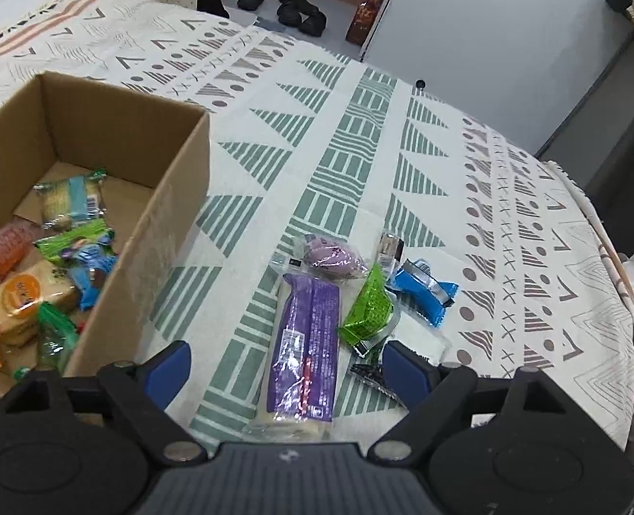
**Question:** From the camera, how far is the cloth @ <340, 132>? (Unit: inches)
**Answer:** 16.0 inches

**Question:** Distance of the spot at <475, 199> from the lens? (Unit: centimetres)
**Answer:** 41.2 centimetres

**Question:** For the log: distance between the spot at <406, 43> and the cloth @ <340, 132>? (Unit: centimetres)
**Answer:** 118.6 centimetres

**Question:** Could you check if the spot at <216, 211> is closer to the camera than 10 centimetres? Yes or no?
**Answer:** no

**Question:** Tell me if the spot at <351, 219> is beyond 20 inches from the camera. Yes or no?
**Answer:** no

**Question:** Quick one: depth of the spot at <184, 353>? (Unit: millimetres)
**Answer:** 122 millimetres

